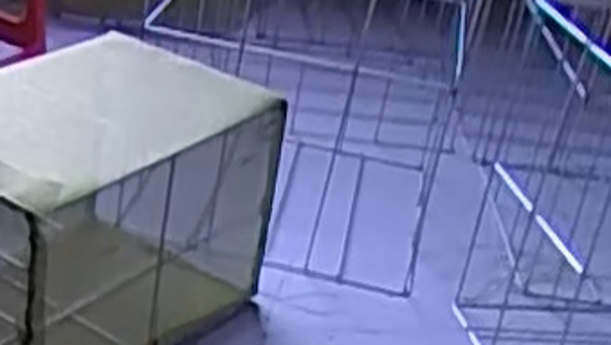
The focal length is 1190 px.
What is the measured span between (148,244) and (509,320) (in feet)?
1.517

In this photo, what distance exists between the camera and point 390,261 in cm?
163.0

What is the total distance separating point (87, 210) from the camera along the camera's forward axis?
150.6cm

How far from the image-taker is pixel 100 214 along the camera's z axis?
59.81 inches

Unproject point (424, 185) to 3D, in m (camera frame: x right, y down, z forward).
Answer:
(0.180, 0.020, 1.844)

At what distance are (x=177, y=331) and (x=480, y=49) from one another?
1140 mm

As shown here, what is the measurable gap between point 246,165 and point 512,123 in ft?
2.434

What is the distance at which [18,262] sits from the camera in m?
1.117

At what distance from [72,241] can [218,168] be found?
0.814 ft

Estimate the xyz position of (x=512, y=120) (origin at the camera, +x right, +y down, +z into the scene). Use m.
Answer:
(0.347, -0.088, 2.057)

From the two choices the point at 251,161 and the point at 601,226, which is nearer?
the point at 251,161

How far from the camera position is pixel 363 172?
1871mm

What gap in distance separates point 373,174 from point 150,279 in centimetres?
63.4

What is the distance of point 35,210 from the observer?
3.497ft

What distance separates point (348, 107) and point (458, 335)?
0.592 m

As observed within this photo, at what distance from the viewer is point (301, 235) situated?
161.0cm

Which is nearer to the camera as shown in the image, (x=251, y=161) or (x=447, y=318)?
(x=251, y=161)

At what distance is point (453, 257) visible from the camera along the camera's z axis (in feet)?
5.450

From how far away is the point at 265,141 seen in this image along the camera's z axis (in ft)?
4.661

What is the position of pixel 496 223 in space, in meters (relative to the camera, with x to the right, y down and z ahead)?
(0.265, 0.071, 1.699)
